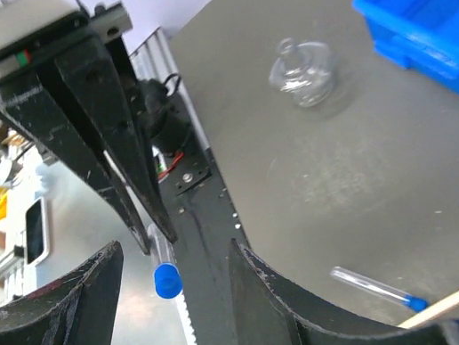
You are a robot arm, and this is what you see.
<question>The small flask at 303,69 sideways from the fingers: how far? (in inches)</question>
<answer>5.8 inches to the right</answer>
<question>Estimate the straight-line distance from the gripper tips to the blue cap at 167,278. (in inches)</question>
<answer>1.0 inches</answer>
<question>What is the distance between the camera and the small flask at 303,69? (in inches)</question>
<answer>16.4 inches</answer>
